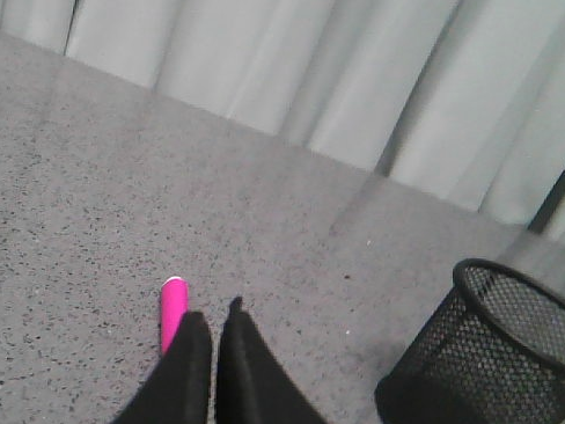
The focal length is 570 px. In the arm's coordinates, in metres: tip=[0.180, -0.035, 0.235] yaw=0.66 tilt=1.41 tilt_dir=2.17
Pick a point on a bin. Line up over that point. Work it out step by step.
Bin: pixel (490, 380)
Going straight down, the gripper lands: below the picture
Error right in the picture ≈ 0.177 m
Error up in the picture ≈ 0.113 m
Picture right, in the arm's axes = (cos(yaw), sin(yaw)) = (cos(0.66), sin(0.66)) = (0.790, 0.613)
Picture up, in the arm's axes = (-sin(yaw), cos(yaw)) = (-0.613, 0.790)
Move = error right × picture right + error up × picture up = 0.177 × (0.790, 0.613) + 0.113 × (-0.613, 0.790) = (0.071, 0.198) m
Target = tip + move = (0.180, -0.035) + (0.071, 0.198) = (0.251, 0.163) m
Distance to move = √(0.071² + 0.198²) = 0.210 m
Already lined up (within 0.02 m)? 0.210 ≥ 0.02, so no
